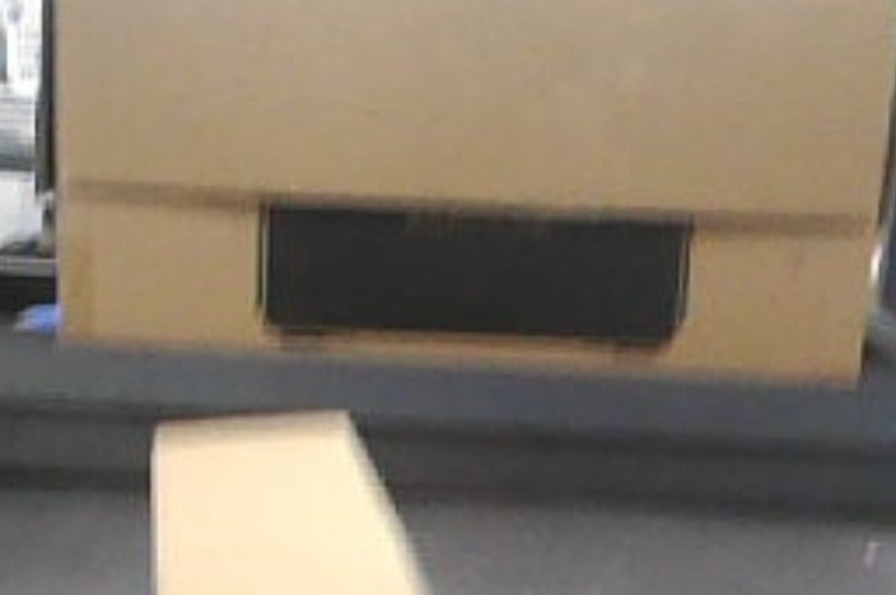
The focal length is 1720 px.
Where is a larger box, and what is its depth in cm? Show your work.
Pixel: (621, 173)
Edge pixels: (57, 147), (882, 181)
Size in the image = sqrt((882 - 57)**2 + (181 - 147)**2) = 826 px
Real size ~ 46.8 cm
Depth = focal length * real size / size in the image = 1720 * 46.8 / 826 = 97.5 cm
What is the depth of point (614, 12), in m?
0.952
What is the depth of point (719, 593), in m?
0.855
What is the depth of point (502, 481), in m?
0.995
